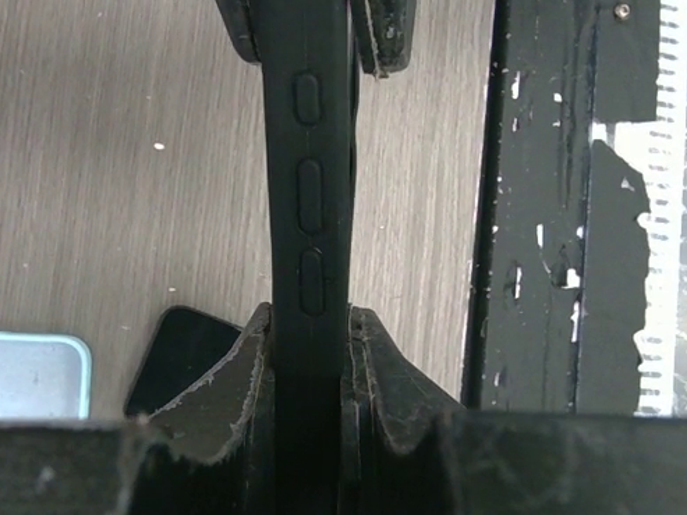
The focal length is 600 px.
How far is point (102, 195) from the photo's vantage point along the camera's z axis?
0.33 meters

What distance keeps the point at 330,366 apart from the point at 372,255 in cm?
25.8

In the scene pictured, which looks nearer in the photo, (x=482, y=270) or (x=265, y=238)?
(x=265, y=238)

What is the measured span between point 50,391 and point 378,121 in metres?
0.24

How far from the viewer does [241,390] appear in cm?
9.1

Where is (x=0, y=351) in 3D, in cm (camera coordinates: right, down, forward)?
(-18.1, 5.0, 31.2)

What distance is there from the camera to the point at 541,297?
0.37 meters

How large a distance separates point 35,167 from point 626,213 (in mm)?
353

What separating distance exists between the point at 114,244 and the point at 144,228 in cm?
1.8

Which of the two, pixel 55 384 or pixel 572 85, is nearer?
pixel 55 384

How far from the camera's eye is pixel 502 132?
1.226 feet

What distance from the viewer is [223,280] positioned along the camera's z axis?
338mm

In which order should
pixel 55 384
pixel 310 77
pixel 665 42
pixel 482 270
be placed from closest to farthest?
pixel 310 77
pixel 55 384
pixel 482 270
pixel 665 42

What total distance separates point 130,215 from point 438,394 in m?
0.28

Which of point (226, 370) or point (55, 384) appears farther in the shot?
point (55, 384)

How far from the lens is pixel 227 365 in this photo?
0.10 meters

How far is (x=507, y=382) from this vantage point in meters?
0.37

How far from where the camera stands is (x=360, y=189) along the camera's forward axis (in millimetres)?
355

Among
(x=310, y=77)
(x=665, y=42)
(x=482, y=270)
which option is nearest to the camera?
(x=310, y=77)

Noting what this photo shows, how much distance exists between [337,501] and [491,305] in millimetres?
279

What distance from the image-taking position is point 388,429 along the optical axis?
73 millimetres

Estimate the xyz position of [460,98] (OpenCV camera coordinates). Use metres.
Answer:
(0.072, -0.098, 0.370)

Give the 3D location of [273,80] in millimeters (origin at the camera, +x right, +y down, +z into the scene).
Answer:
(-10, -24, 82)
